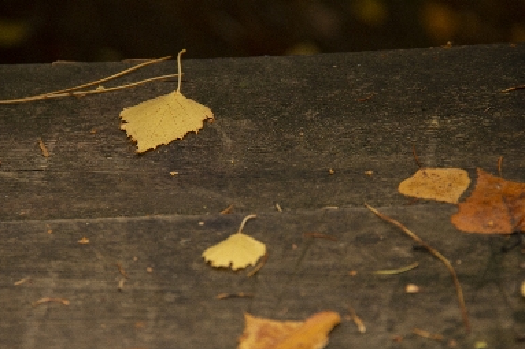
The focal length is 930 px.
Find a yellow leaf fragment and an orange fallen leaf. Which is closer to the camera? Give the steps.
Yellow leaf fragment: at (163, 118), depth ~ 31.7 cm
Orange fallen leaf: at (499, 205), depth ~ 27.9 cm
Compare the depths: 27.9 < 31.7
Answer: orange fallen leaf
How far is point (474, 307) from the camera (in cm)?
25.5
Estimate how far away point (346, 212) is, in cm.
28.3
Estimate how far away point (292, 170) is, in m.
0.30
